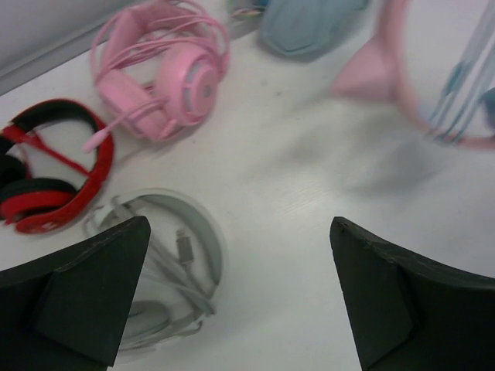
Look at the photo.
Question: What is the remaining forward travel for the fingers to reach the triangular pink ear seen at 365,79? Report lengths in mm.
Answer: 122 mm

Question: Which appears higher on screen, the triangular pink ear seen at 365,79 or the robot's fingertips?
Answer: The triangular pink ear seen at 365,79

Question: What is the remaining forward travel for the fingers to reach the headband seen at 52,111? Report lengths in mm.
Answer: 278 mm

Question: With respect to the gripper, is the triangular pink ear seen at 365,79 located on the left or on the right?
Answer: Right

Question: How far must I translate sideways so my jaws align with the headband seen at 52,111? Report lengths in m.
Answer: 0.279 m to the left

